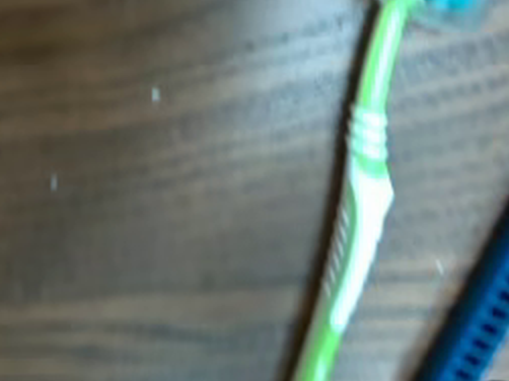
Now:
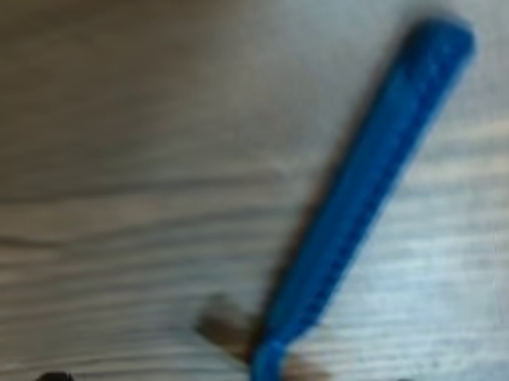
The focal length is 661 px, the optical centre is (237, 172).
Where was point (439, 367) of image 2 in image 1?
out of view
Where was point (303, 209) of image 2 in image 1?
[442, 309]
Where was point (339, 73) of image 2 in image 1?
[498, 182]
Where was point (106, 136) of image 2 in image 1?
[275, 230]
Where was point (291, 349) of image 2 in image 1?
out of view
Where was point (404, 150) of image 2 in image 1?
out of view
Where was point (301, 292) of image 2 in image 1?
out of view
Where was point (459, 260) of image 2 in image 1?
out of view
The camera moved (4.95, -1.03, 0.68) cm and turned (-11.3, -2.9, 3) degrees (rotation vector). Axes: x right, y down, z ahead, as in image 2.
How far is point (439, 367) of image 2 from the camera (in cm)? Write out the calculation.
In image 1: out of view, so can't triangulate
Depth by eye: about 18.7 cm
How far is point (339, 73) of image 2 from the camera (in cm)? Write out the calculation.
In image 1: (498, 182)
Lens distortion: small
With the camera's turn undone = (498, 182) rotated by (11.3, 2.9, -3) degrees = (540, 34)
Disparity in x = 540 - 339 = 201 px
Pixels from centre = 540 - 237 = 303 px
Depth = (focal length * move right - pixels from centre * move ahead) / disparity = (661 * 4.95 - 303 * 0.68) / 201 = (3271.95 - 206.04) / 201 = 3065.91 / 201 = 15.3 cm
